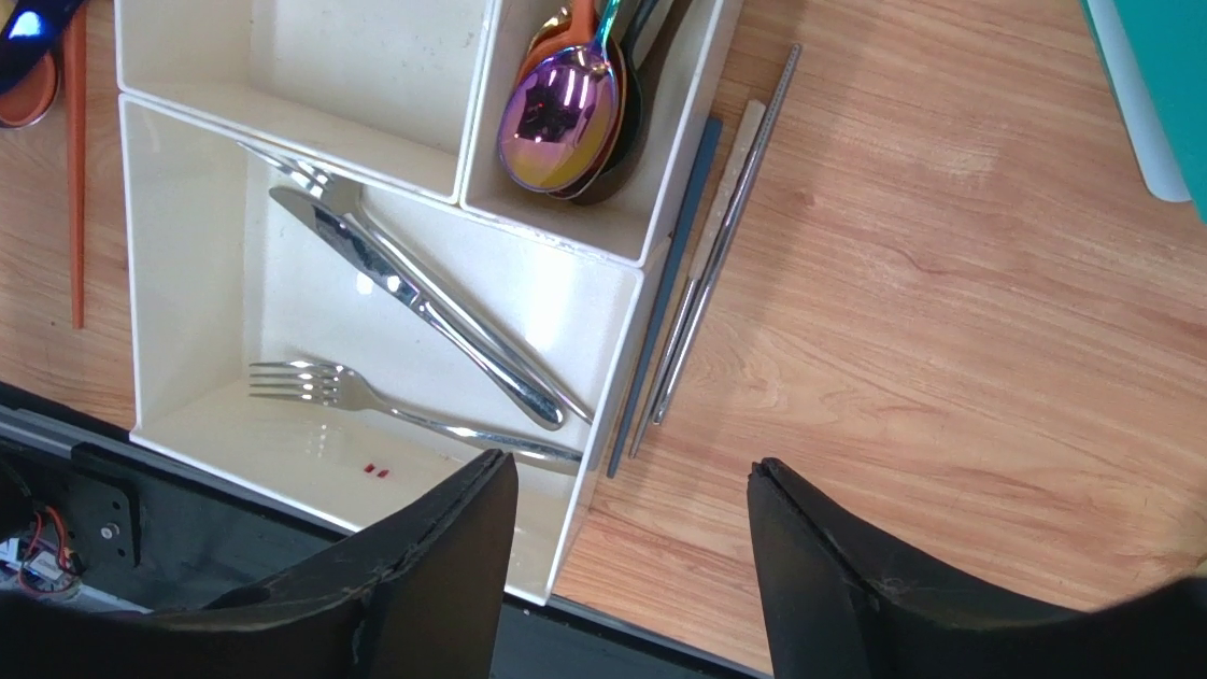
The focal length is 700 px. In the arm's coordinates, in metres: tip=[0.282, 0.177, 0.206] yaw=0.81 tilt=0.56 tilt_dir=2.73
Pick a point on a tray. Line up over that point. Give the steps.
Tray: at (142, 293)
Where the gripper would land: (717, 282)
Gap right in the image: about -0.256 m
Gap up in the image: about -0.001 m
Image right, in the arm's axes = (cos(yaw), sin(yaw)) = (cos(0.81), sin(0.81)) = (0.689, 0.724)
Image up, in the arm's axes = (-sin(yaw), cos(yaw)) = (-0.724, 0.689)
Move = gap right * image right + gap up * image up = -0.256 * (0.689, 0.724) + (-0.001) * (-0.724, 0.689) = (-0.176, -0.186) m
Goal = tip + move = (0.282, 0.177) + (-0.176, -0.186) = (0.106, -0.009) m
Length of the move = sqrt((-0.176)^2 + (-0.186)^2) = 0.256 m
Lined up before moving (within 0.02 m)? 0.256 >= 0.02, so no
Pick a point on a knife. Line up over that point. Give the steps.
Knife: at (419, 298)
Where the gripper would land: (717, 282)
Gap right in the image: about -0.152 m
Gap up in the image: about -0.013 m
Image right, in the arm's axes = (cos(yaw), sin(yaw)) = (cos(0.81), sin(0.81)) = (0.689, 0.724)
Image up, in the arm's axes = (-sin(yaw), cos(yaw)) = (-0.724, 0.689)
Move = gap right * image right + gap up * image up = -0.152 * (0.689, 0.724) + (-0.013) * (-0.724, 0.689) = (-0.095, -0.119) m
Goal = tip + move = (0.282, 0.177) + (-0.095, -0.119) = (0.187, 0.058) m
Length of the move = sqrt((-0.095)^2 + (-0.119)^2) = 0.152 m
Lined up before moving (within 0.02 m)? 0.152 >= 0.02, so no
